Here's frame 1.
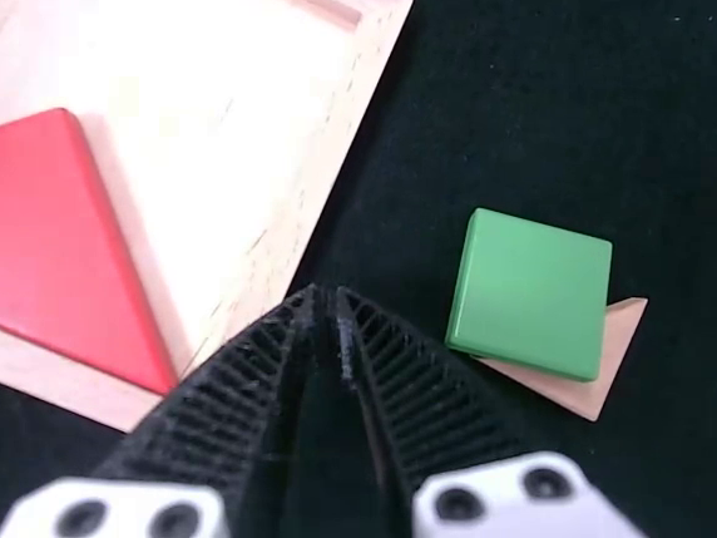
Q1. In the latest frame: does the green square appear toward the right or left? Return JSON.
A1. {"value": "right"}

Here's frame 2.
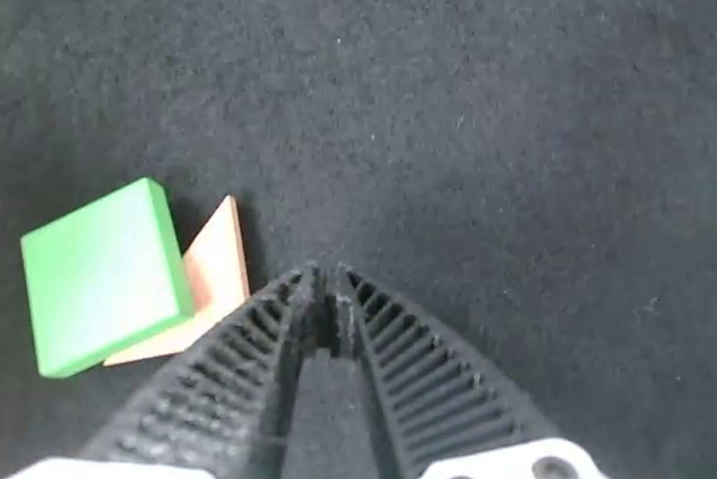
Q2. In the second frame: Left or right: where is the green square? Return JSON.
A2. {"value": "left"}

